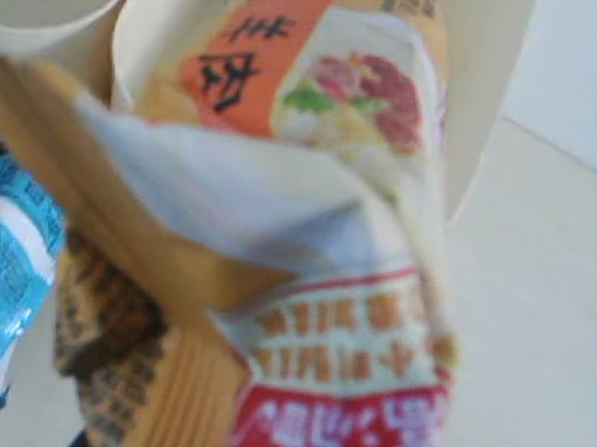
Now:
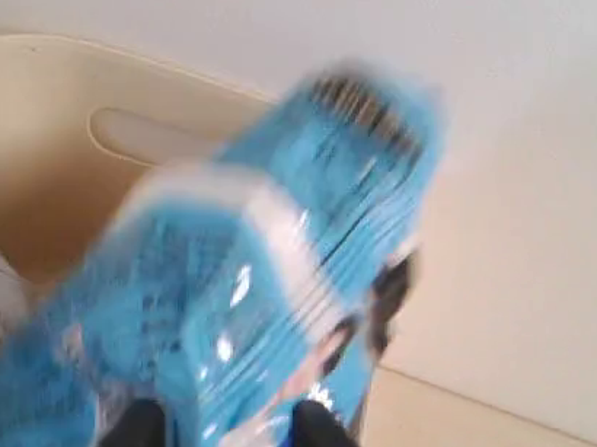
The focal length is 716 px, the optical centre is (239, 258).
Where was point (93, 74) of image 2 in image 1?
out of view
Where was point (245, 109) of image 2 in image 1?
out of view
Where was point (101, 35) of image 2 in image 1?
out of view
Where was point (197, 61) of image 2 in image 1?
out of view
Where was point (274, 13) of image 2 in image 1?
out of view
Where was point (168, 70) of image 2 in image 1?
out of view
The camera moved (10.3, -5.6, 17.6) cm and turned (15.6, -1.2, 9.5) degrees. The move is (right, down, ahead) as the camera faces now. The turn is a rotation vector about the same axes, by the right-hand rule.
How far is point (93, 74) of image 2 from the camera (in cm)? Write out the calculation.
In image 1: out of view, so can't triangulate
Depth by eye ≈ 27.2 cm
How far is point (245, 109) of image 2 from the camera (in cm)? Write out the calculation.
In image 1: out of view, so can't triangulate
Depth by eye ≈ 26.3 cm
